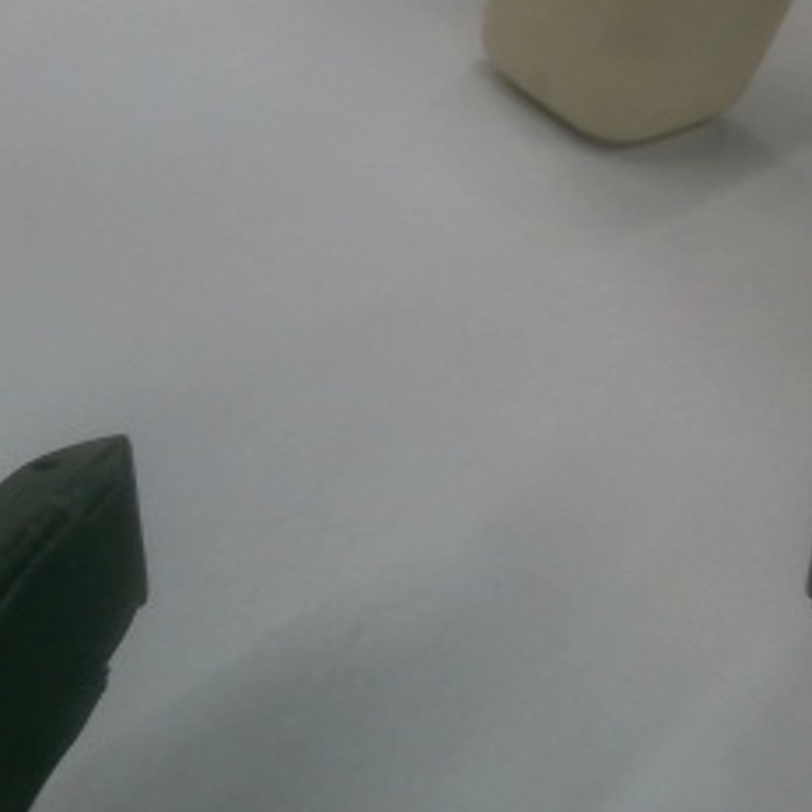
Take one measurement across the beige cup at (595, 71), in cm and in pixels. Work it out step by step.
Physical span ≈ 8.6 cm
Edges: (502, 71), (754, 71)
Apparent span = 754 − 502 = 252 px
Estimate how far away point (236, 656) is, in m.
0.130
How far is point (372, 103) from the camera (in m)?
0.255
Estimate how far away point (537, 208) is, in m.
0.229
